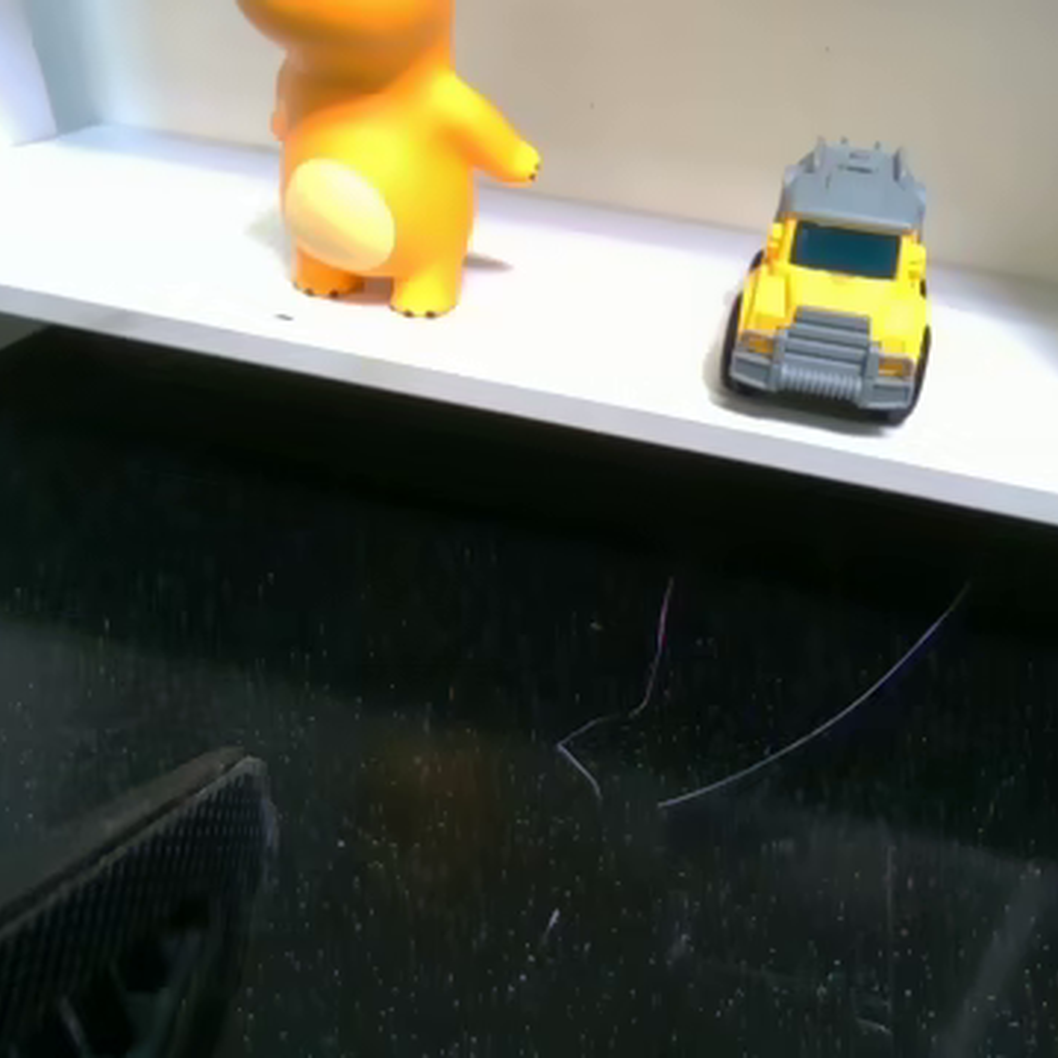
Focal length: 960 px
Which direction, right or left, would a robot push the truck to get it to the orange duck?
Left.
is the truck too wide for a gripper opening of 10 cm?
No.
